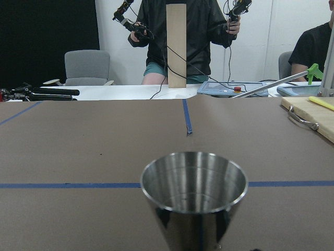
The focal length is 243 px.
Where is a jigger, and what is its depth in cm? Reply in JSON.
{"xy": [193, 194], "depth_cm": 14.2}
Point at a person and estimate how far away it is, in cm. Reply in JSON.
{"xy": [198, 32], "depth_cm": 151.0}
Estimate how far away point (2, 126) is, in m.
0.511
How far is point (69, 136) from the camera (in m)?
0.452
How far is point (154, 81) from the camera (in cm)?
146.5
